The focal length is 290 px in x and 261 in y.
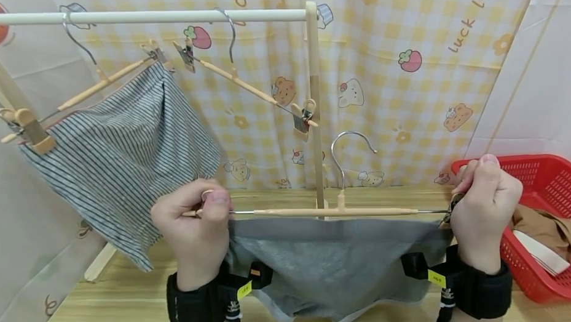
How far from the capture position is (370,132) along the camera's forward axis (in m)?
0.603

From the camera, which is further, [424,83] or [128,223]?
[424,83]

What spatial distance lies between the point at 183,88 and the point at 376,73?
378 millimetres

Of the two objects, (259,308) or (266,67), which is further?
(266,67)

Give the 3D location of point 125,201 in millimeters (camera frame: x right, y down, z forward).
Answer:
(-227, 66, 448)

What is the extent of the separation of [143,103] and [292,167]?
0.344m

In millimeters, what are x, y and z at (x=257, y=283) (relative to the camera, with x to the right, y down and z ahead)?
(-30, 153, 326)

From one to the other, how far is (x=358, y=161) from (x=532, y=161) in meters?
0.398

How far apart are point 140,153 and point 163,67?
0.168 m

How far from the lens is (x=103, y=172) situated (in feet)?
1.350

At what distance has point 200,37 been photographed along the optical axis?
531 millimetres

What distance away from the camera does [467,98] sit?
0.549m

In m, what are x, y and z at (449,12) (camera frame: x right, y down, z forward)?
(0.272, -0.274, 0.452)

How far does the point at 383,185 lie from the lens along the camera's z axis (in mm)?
694

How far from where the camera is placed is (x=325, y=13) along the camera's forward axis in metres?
0.496

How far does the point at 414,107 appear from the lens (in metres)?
0.544

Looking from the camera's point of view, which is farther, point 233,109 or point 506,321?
point 233,109

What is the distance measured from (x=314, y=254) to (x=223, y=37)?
1.390 ft

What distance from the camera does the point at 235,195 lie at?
0.719m

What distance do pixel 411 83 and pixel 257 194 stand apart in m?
0.449

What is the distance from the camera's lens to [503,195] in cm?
24.2
